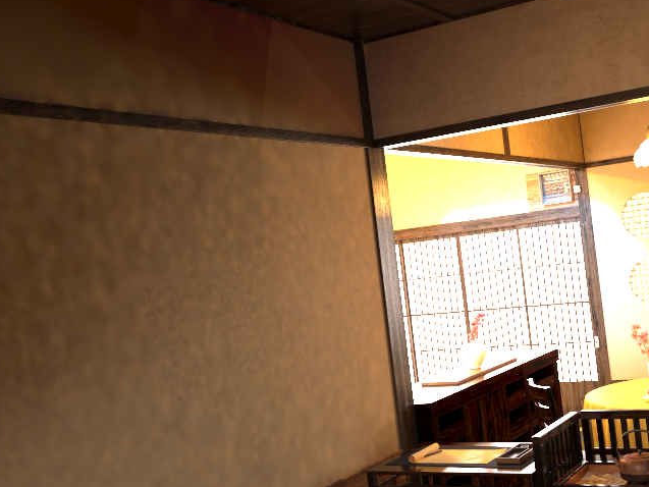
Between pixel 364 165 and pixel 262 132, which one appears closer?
pixel 262 132

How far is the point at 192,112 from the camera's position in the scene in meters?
3.88

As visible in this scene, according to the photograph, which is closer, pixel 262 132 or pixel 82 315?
pixel 82 315

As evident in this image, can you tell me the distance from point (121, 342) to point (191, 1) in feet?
4.99

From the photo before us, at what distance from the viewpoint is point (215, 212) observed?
3.93 meters

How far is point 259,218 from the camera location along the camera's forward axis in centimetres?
418

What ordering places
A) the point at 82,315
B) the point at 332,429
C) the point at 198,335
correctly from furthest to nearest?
the point at 332,429
the point at 198,335
the point at 82,315

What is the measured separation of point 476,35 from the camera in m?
4.72

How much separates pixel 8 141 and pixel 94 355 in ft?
2.62

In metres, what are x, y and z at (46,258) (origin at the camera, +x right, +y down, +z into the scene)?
(-0.95, 0.05, 3.18)

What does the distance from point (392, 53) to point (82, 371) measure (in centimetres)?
262

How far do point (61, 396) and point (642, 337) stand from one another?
435cm

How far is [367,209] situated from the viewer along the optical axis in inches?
196

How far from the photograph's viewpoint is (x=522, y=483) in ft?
20.0

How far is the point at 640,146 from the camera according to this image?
760 centimetres

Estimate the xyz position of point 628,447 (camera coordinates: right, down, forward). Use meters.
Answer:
(1.49, 1.00, 4.32)

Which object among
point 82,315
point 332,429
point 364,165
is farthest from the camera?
point 364,165

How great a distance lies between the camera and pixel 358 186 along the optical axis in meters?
4.92

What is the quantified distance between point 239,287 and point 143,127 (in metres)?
0.82

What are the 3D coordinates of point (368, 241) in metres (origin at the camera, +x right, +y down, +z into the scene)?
(0.24, -0.01, 4.95)

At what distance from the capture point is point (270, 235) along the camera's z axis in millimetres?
4231

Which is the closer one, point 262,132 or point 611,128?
point 262,132

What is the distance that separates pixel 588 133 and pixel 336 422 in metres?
4.88
